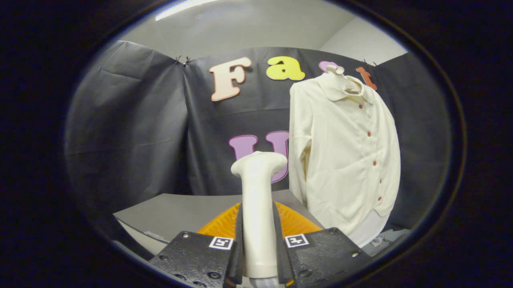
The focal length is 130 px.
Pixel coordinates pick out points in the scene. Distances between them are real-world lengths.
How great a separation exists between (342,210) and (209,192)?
0.62m

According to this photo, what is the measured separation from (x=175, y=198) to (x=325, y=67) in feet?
4.07

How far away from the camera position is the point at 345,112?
0.992 ft

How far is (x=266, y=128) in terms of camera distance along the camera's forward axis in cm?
65.9

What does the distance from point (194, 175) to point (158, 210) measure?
0.34 meters

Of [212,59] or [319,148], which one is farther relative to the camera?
[212,59]

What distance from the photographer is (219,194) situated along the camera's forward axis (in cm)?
69.1

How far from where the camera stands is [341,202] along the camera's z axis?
26.2 cm

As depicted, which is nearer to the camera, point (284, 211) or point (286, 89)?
point (284, 211)

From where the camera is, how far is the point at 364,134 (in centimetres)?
29.5

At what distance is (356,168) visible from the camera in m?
0.28

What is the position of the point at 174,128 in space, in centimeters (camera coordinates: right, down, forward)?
(-41.4, -11.8, 53.9)

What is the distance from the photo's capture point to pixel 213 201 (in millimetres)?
364

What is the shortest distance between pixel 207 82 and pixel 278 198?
79.6 centimetres

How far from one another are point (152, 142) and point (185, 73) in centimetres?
59.6

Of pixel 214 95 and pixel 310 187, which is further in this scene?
pixel 214 95

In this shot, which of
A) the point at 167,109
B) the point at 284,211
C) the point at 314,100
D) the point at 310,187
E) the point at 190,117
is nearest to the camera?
the point at 284,211

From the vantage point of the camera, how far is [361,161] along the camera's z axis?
283mm

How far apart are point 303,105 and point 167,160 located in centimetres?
57.9

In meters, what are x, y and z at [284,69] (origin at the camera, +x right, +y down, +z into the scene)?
(0.158, -0.579, 0.678)

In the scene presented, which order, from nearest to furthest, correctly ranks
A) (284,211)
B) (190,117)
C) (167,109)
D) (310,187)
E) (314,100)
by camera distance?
(284,211)
(310,187)
(314,100)
(167,109)
(190,117)

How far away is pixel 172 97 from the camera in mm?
558

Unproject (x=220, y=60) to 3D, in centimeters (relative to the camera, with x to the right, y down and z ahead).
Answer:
(-26.5, -69.6, 67.0)
